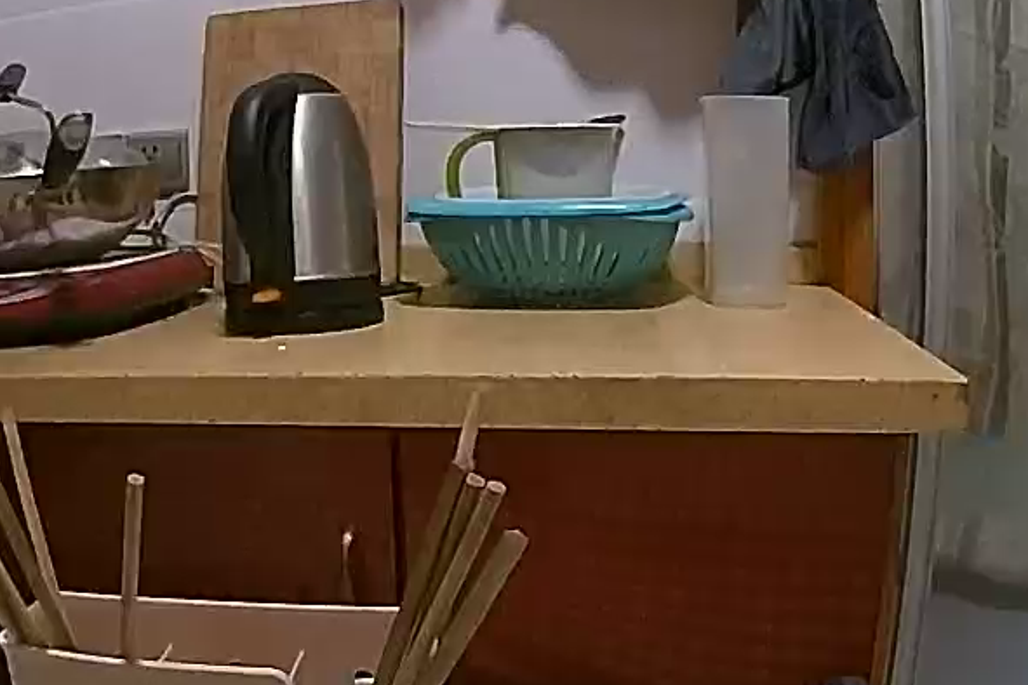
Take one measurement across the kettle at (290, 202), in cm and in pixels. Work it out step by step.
Real size ≈ 13.7 cm
Edges: (225, 205), (375, 199)
Apparent size = sqrt((375 - 225)^2 + (205 - 199)^2) = 150 px
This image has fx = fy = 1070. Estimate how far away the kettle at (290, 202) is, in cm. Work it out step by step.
Depth = focal length * real size / apparent size = 1070 * 13.7 / 150 = 97.7 cm
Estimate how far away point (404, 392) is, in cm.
75.7
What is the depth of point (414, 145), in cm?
129.4
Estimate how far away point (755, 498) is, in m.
0.74
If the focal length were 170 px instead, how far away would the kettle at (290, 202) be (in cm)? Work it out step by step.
Depth = focal length * real size / apparent size = 170 * 13.7 / 150 = 15.5 cm
